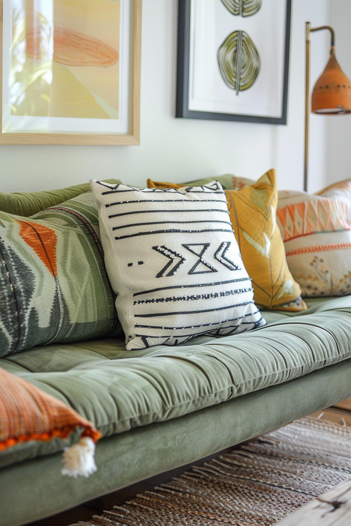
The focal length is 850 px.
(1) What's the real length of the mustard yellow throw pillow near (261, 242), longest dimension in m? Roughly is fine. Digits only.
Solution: 0.4
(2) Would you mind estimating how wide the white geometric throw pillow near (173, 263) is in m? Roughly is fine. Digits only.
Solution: 0.5
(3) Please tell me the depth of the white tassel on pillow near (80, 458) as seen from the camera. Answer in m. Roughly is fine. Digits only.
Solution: 1.7
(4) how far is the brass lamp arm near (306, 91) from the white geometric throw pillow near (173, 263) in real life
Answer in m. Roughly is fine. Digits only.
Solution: 1.7
